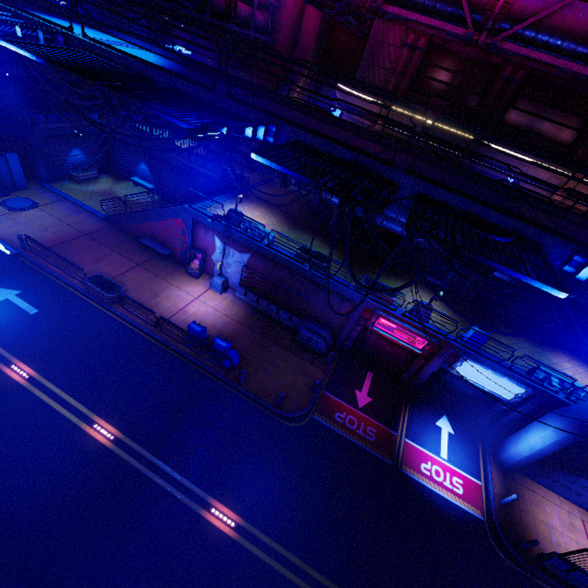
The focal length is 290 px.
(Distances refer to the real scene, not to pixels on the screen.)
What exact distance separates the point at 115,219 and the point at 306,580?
24.8 meters

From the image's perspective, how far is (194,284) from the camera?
20.8 m

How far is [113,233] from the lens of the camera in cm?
2250

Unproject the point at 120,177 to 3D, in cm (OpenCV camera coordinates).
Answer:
(-1712, -1149, 2906)

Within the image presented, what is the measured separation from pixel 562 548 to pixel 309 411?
1351 cm

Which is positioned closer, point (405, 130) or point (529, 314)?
point (405, 130)

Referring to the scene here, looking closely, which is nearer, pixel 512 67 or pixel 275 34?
pixel 512 67

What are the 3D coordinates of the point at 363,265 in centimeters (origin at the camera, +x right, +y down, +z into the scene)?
(484, -202, 2053)

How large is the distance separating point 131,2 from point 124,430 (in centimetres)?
1502

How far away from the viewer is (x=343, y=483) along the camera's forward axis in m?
13.8

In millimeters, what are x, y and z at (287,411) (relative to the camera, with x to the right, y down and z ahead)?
(-364, 6185, 15523)

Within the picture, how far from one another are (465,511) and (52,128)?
37476 millimetres

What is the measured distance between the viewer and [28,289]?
16984mm

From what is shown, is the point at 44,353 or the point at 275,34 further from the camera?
the point at 275,34

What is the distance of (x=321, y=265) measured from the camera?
698 inches

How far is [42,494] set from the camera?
10719 mm

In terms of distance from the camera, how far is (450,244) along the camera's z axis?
16.9ft

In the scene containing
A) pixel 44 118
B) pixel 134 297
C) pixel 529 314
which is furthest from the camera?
pixel 44 118

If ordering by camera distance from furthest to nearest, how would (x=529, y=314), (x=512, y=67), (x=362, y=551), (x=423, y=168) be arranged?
(x=529, y=314)
(x=512, y=67)
(x=362, y=551)
(x=423, y=168)

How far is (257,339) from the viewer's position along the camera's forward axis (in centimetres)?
1859

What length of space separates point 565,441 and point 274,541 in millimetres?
14165

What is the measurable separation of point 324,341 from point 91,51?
16.2 metres

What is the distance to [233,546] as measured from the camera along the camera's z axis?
36.4ft
